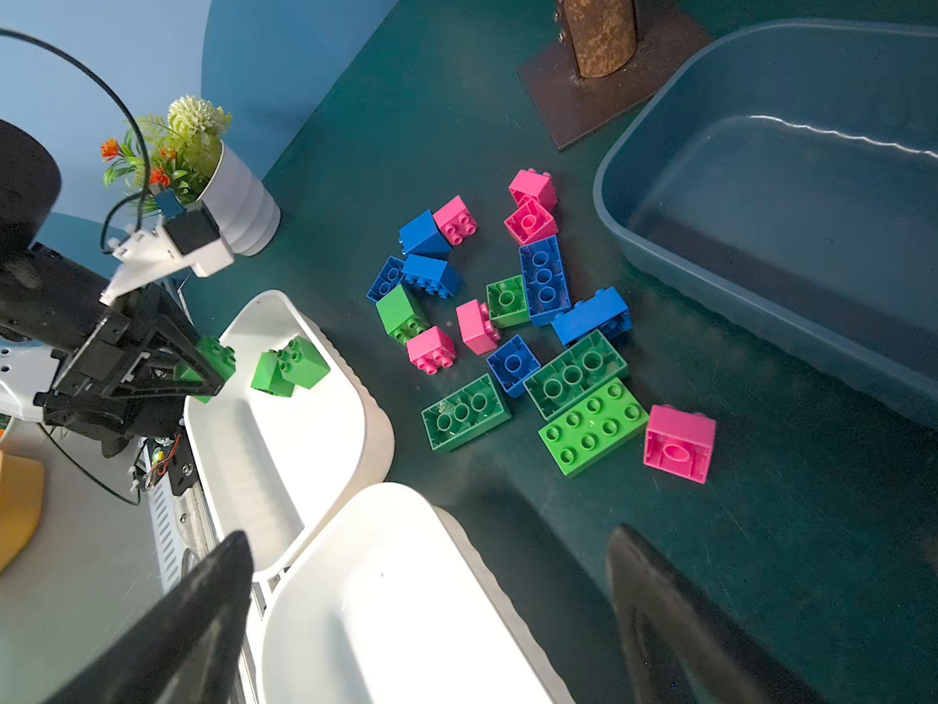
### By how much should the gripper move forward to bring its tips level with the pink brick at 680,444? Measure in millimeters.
108 millimeters.

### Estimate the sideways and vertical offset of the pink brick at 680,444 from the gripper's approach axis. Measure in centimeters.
Right by 14.9 centimeters, then down by 7.1 centimeters.

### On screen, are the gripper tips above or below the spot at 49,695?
Above.

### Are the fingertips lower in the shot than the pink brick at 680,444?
Yes.

